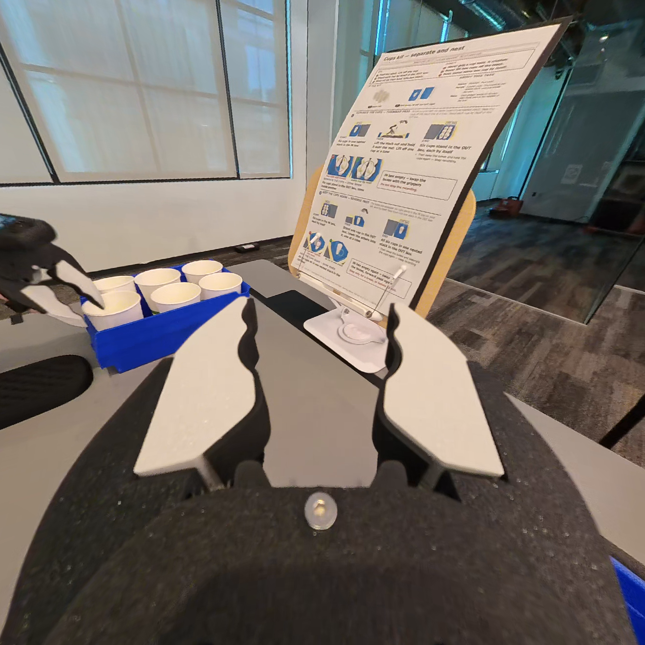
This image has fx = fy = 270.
<question>Which is further off, the surface at 557,367 or the surface at 570,115?</question>
<answer>The surface at 570,115</answer>
<question>Which is the more distant of the surface at 16,381 and the surface at 96,227?</question>
<answer>The surface at 96,227</answer>
<question>Compare the surface at 276,218 with the surface at 311,449: which one is closer to the camera?</question>
<answer>The surface at 311,449</answer>
<question>Please tell me the depth of the surface at 405,155 as seen from the camera.</question>
<answer>1.4 ft</answer>
